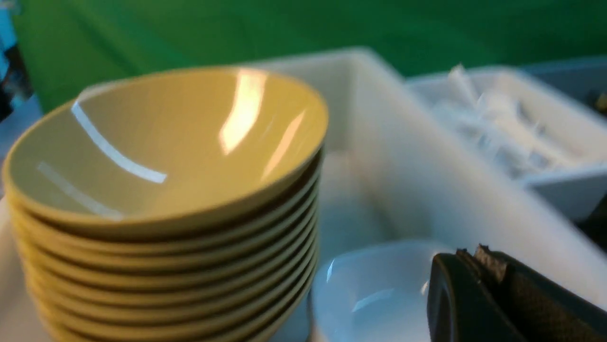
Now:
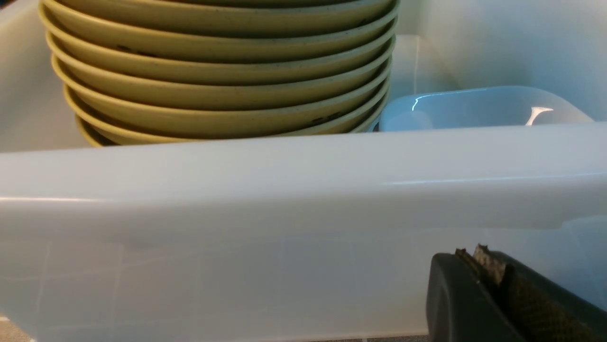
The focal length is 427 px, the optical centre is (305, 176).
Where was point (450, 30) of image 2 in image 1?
[368, 153]
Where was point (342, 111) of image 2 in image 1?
[279, 291]
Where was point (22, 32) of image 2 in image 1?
[2, 245]
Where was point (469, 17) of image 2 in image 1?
[381, 148]
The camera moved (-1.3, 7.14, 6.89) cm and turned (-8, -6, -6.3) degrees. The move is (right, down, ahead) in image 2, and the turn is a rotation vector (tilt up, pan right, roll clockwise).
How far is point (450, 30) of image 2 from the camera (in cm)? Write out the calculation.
In image 1: (368, 153)
Lens distortion: small
With the camera's turn undone = (368, 153) rotated by (8, 6, 6.3) degrees = (422, 101)
Shift in y = 101 - 30 = 71 px
Pixels from centre = 101 - 176 = -75 px
Depth = (focal length · move down - pixels from centre · move ahead) / shift = (427 · 7.14 - (-75) · 6.89) / 71 = (3048.78 - (-516.75)) / 71 = 3565.53 / 71 = 50.2 cm
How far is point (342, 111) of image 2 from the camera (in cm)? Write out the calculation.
In image 1: (279, 291)
Lens distortion: small
With the camera's turn undone = (279, 291) rotated by (8, 6, 6.3) degrees = (315, 228)
Shift in y = 228 - 111 = 117 px
Pixels from centre = 228 - 176 = 52 px
Depth = (focal length · move down - pixels from centre · move ahead) / shift = (427 · 7.14 - 52 · 6.89) / 117 = (3048.78 - 358.28) / 117 = 2690.5 / 117 = 23.0 cm
